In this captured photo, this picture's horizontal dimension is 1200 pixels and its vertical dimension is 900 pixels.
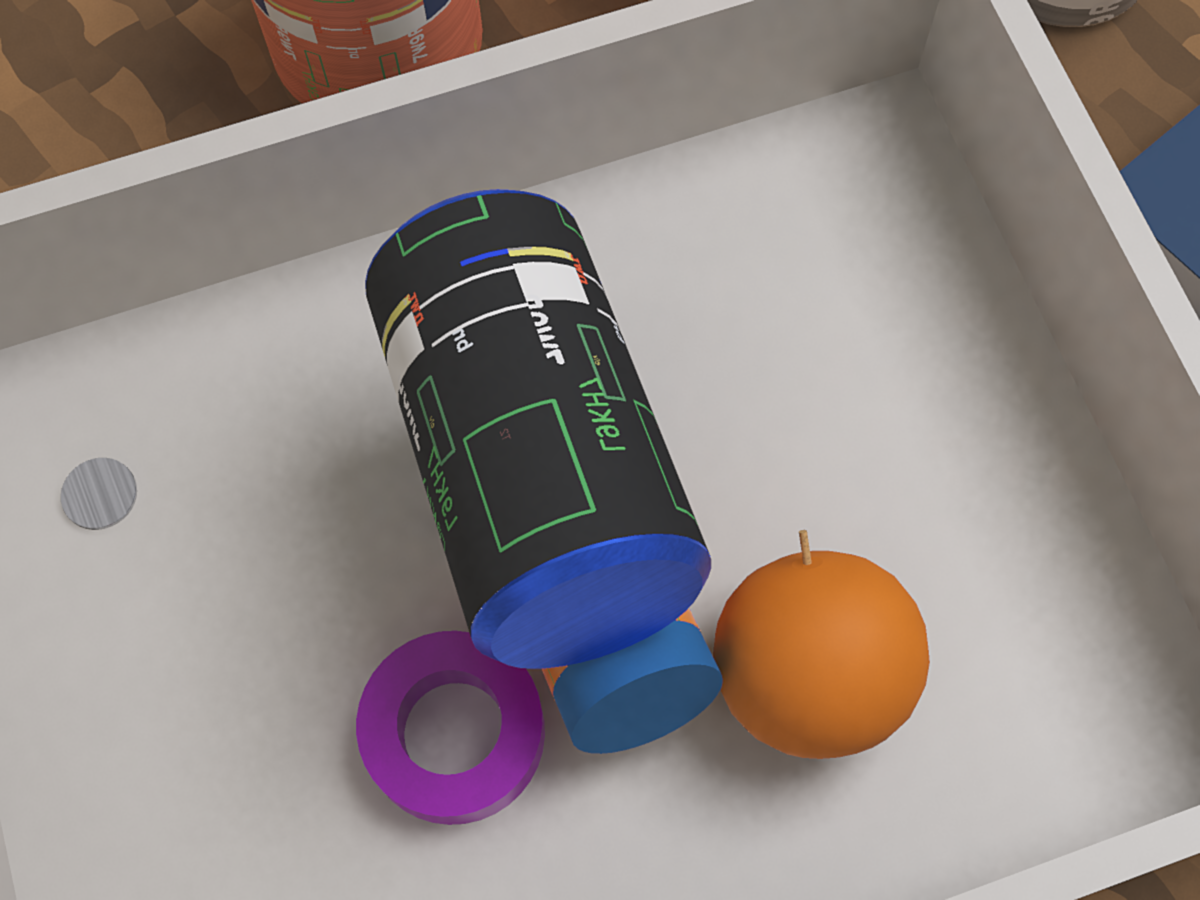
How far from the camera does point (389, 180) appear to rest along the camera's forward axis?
526 mm

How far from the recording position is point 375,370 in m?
0.535

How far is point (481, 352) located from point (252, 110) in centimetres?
22.1

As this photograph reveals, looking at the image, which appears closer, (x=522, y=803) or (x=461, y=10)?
(x=522, y=803)

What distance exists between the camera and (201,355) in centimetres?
53.8

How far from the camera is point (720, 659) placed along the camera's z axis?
457 mm

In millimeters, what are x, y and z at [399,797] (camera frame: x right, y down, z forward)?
(-60, 104, 465)

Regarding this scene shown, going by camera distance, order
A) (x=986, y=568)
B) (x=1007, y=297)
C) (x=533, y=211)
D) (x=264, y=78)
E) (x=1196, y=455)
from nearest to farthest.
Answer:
(x=533, y=211)
(x=1196, y=455)
(x=986, y=568)
(x=1007, y=297)
(x=264, y=78)

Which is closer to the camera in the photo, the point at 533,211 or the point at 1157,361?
the point at 533,211

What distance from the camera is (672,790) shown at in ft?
1.586

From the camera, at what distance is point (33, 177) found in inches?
22.34

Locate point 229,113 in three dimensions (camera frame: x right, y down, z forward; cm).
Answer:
(-13.8, -12.5, 57.6)

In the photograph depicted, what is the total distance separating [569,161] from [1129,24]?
222mm

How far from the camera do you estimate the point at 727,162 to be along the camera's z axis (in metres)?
0.564

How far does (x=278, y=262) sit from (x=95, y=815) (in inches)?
7.75

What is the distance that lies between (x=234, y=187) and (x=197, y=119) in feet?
0.300

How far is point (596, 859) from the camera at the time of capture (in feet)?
1.562

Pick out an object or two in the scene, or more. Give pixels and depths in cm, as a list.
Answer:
- can (532, 432): 39.3 cm
